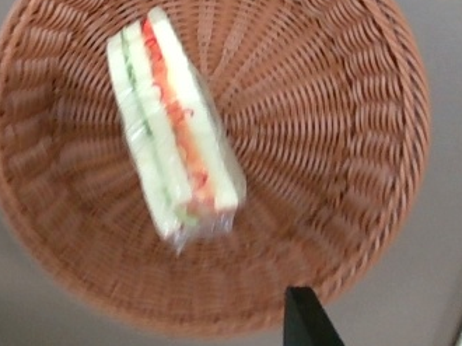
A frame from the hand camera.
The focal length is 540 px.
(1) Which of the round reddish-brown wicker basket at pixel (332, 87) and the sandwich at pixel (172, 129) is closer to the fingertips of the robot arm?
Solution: sandwich
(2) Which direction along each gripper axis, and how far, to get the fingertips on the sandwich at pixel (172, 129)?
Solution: 0.6 inches right, 0.9 inches up, 6.0 inches forward
